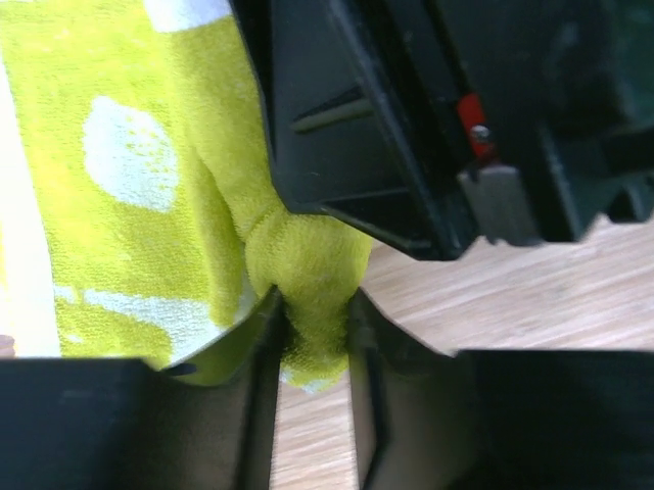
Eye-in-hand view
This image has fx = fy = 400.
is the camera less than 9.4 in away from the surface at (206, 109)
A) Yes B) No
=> A) Yes
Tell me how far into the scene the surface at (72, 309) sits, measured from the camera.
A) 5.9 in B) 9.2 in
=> A) 5.9 in
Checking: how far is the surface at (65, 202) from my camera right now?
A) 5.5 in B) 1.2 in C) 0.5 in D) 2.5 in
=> A) 5.5 in
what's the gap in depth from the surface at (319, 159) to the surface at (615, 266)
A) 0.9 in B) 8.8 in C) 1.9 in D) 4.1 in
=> C) 1.9 in
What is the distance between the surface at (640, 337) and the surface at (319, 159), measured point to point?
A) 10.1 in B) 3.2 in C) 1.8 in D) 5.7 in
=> D) 5.7 in
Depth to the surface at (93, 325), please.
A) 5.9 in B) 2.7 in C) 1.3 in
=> A) 5.9 in
